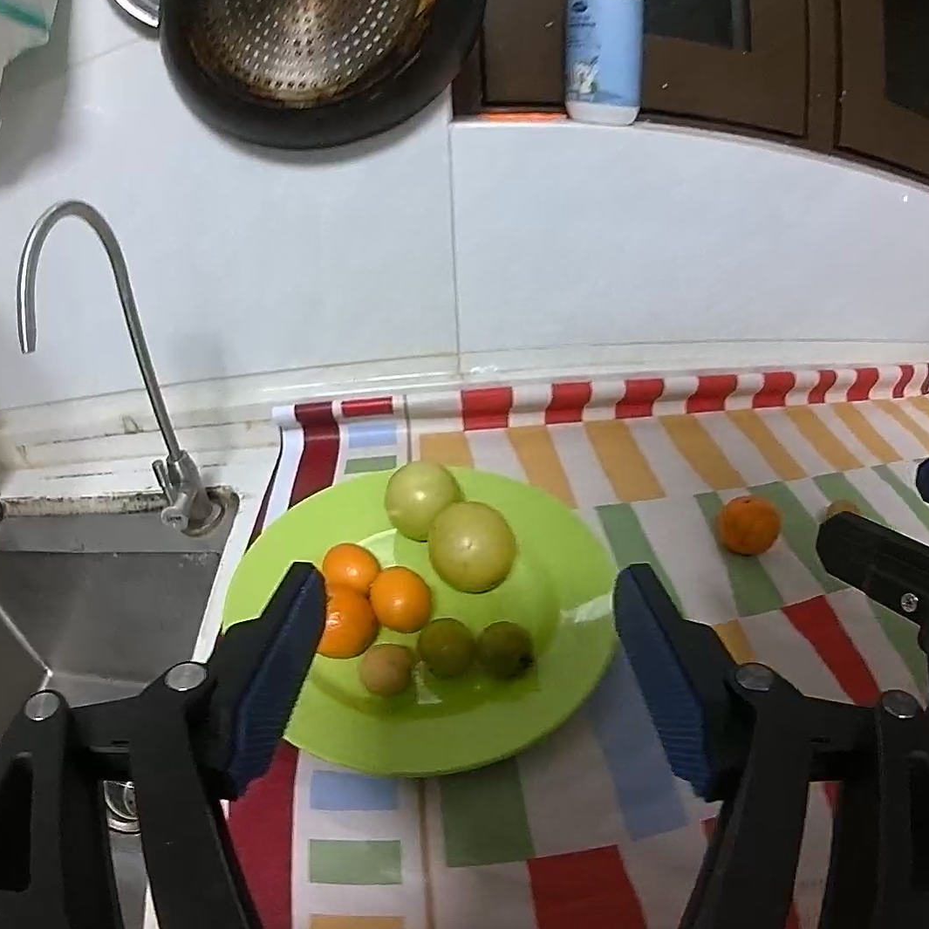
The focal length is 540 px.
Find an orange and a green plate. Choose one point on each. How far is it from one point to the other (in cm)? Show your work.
Orange: at (400, 598), depth ≈ 26.5 cm
Green plate: at (468, 720), depth ≈ 22.3 cm
Offset across the image ≈ 5.9 cm
Depth offset = 26.5 - 22.3 = 4.2 cm
Total distance = √(offset across the image² + depth offset²) = √(5.9² + 4.2²) = 7.2 cm
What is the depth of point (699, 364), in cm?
45.8
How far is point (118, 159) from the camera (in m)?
0.31
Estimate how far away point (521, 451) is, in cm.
42.5
